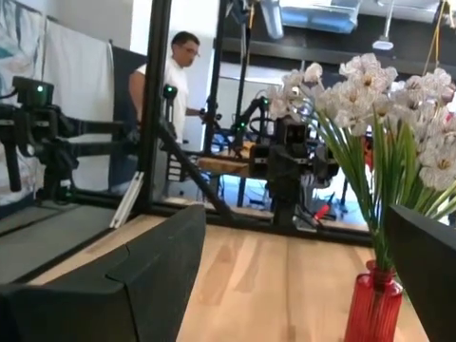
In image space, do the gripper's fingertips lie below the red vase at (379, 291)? No
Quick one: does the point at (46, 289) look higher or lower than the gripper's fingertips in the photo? Lower
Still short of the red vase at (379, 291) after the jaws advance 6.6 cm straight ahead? Yes
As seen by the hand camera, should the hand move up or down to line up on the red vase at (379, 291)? Down
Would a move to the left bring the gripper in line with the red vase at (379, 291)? No
